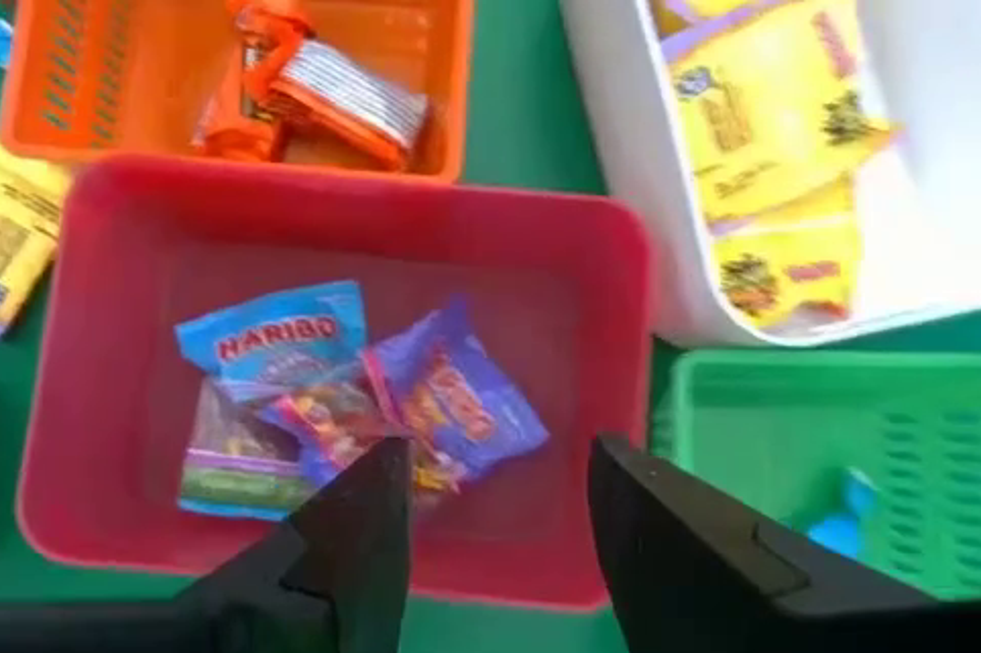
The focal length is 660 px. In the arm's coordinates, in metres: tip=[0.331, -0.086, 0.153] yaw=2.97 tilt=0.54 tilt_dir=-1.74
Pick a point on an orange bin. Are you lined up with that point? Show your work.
Orange bin: at (119, 60)
Spot straight below the gripper: (460, 481)
Error right in the picture ≈ -0.137 m
Error up in the picture ≈ 0.167 m
Picture right, in the arm's axes = (cos(yaw), sin(yaw)) = (cos(2.97), sin(2.97)) = (-0.985, 0.171)
Picture up, in the arm's axes = (-sin(yaw), cos(yaw)) = (-0.171, -0.985)
Move = error right × picture right + error up × picture up = -0.137 × (-0.985, 0.171) + 0.167 × (-0.171, -0.985) = (0.106, -0.188) m
New position = tip + move = (0.331, -0.086) + (0.106, -0.188) = (0.437, -0.274) m
Distance to move = √(0.106² + (-0.188)²) = 0.216 m
Lined up (within 0.02 m)? 0.216 ≥ 0.02, so no
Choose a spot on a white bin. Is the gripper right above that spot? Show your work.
White bin: at (973, 194)
Spot straight below the gripper: (460, 481)
Error right in the picture ≈ 0.187 m
Error up in the picture ≈ 0.102 m
Picture right, in the arm's axes = (cos(yaw), sin(yaw)) = (cos(2.97), sin(2.97)) = (-0.985, 0.171)
Picture up, in the arm's axes = (-sin(yaw), cos(yaw)) = (-0.171, -0.985)
Move = error right × picture right + error up × picture up = 0.187 × (-0.985, 0.171) + 0.102 × (-0.171, -0.985) = (-0.202, -0.068) m
New position = tip + move = (0.331, -0.086) + (-0.202, -0.068) = (0.129, -0.154) m
Distance to move = √((-0.202)² + (-0.068)²) = 0.213 m
Lined up (within 0.02 m)? 0.213 ≥ 0.02, so no
